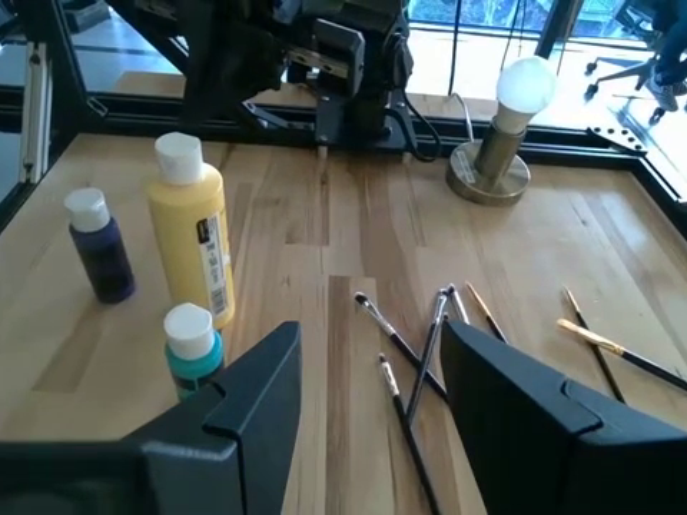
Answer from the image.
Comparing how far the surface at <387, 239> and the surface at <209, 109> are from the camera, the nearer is the surface at <209, 109>.
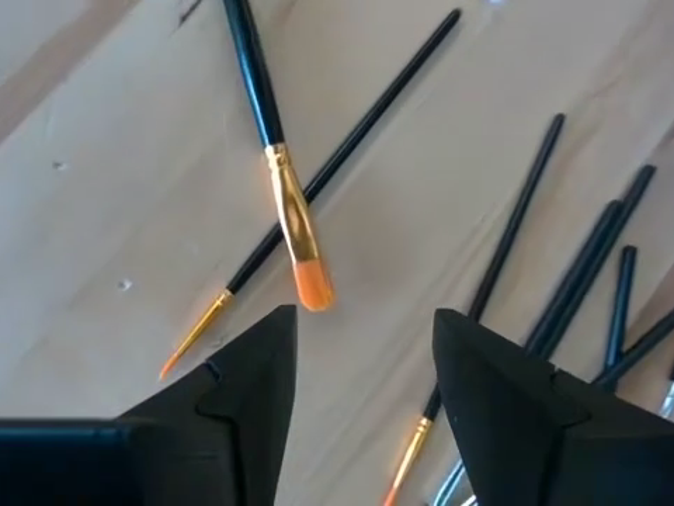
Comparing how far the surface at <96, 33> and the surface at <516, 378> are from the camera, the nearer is the surface at <516, 378>.
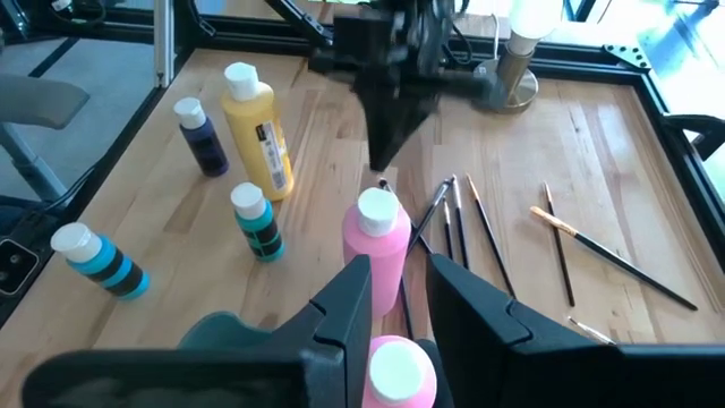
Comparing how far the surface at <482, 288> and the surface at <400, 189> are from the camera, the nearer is the surface at <482, 288>.
